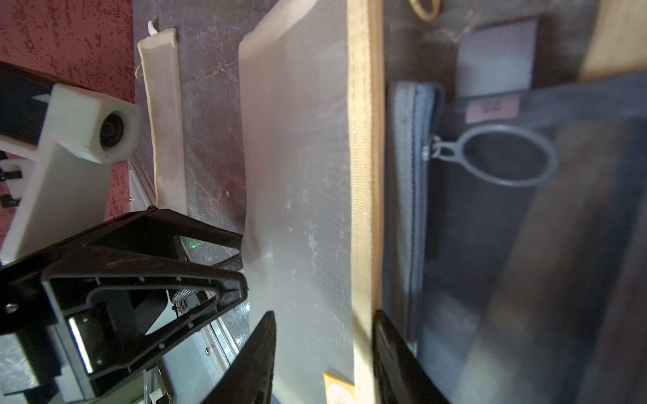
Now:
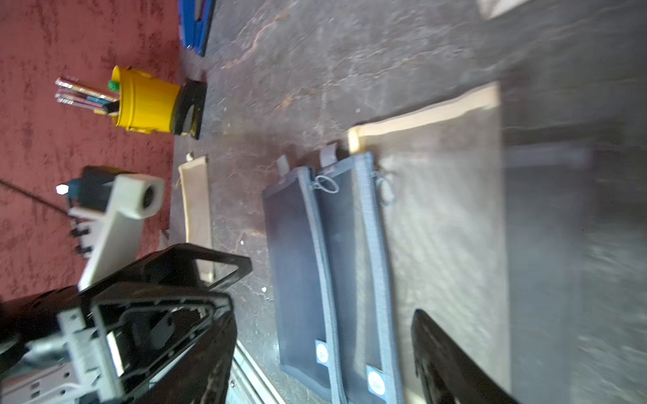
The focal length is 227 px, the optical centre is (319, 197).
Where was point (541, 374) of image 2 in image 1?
out of view
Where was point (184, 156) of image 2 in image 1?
[145, 26]
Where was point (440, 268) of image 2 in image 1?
out of view
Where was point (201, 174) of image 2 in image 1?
[170, 62]
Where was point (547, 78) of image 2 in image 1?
out of view
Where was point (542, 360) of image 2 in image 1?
out of view
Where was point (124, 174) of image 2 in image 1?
moved
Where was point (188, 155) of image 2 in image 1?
[150, 23]
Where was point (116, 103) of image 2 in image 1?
out of view
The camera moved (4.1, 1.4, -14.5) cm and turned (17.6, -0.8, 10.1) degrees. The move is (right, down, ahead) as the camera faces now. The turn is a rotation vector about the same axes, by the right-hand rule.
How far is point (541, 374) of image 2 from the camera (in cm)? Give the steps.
Match in image 1: out of view, so can't triangulate
Estimated depth ≈ 14.1 cm
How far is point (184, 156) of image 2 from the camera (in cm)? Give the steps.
Match in image 1: (145, 26)
Lens distortion: small, but non-square pixels can throw off triangulation
Estimated depth ≈ 50.4 cm
